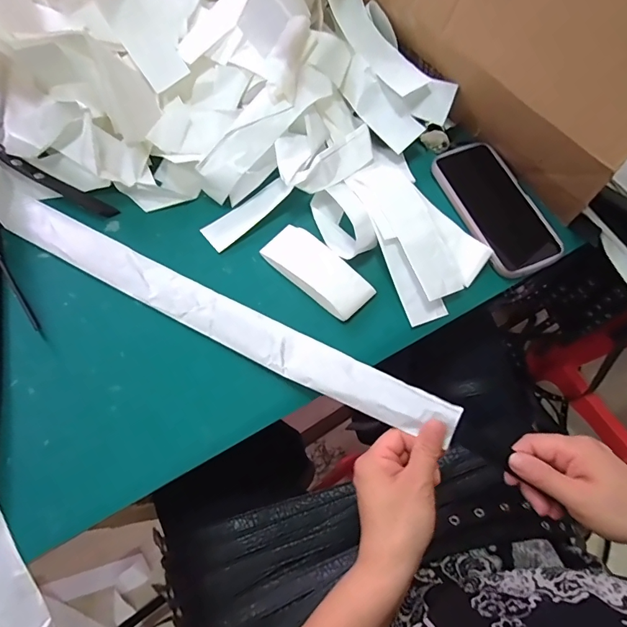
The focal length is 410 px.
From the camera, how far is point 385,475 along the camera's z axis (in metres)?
0.32

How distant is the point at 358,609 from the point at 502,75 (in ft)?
1.94

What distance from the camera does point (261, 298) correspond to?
16.91 inches

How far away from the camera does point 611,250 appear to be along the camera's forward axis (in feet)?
1.51

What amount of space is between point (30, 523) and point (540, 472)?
421mm

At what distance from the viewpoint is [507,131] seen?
0.46 m

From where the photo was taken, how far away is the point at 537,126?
16.58 inches

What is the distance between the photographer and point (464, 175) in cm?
53.3

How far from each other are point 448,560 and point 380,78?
0.51 m

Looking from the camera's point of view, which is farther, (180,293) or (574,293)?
(574,293)

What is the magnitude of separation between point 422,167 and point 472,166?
0.06m

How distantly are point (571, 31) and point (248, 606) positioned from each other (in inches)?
26.27

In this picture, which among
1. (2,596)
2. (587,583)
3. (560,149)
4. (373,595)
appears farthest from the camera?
(560,149)

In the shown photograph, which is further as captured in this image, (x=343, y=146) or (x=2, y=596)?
(x=343, y=146)

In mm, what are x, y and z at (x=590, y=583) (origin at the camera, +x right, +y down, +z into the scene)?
(159, 156, 239)

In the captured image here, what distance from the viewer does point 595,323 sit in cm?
83.6

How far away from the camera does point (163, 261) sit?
438mm

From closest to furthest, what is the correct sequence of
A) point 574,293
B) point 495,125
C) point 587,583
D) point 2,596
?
point 587,583, point 2,596, point 495,125, point 574,293

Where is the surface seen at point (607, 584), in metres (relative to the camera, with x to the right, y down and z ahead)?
(0.166, 0.153, 0.234)

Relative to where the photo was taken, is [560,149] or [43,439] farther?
[560,149]

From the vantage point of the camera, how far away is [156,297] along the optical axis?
16.42 inches

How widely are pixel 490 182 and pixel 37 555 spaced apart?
1.973ft

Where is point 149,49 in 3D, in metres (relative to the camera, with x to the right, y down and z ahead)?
(-0.191, -0.306, 0.482)
